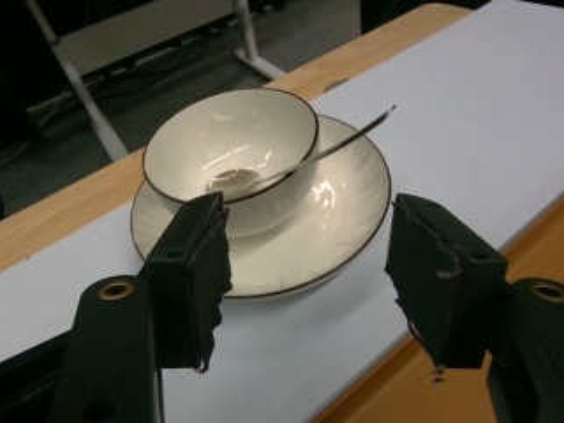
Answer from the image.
larger camera distance the spot at 217,335 or the spot at 66,272 = The spot at 66,272.
range offset the spot at 473,30 behind the plate at 341,238 = 0.19 meters.
far object the spot at 205,87 vs the spot at 201,141 = The spot at 205,87.
measured distance the plate at 341,238 to the spot at 473,30 = 0.35 meters.
Euclidean distance the spot at 66,272 to the spot at 205,87 = 1.64 meters.
distance from the spot at 228,406 to the spot at 379,247 = 0.14 meters.
camera depth of the spot at 228,406 = 0.20 meters.
